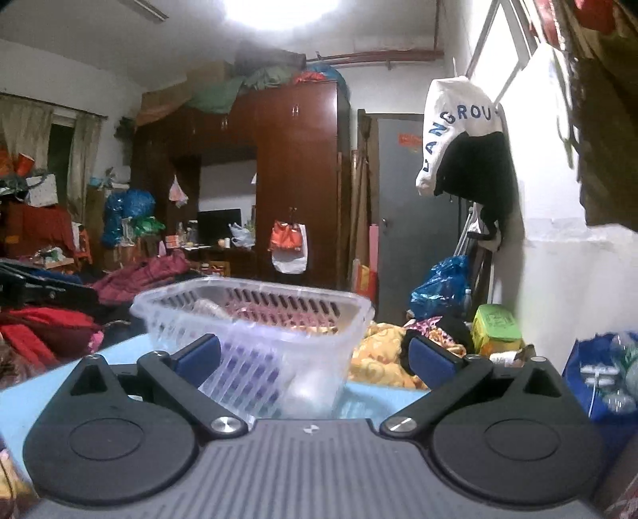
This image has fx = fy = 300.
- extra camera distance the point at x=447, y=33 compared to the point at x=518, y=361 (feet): 3.5
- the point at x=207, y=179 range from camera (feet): 10.8
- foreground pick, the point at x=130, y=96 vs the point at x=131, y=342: point at x=131, y=342
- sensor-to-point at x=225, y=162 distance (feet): 10.3
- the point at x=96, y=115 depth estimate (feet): 8.9
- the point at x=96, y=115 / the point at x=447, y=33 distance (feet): 13.6
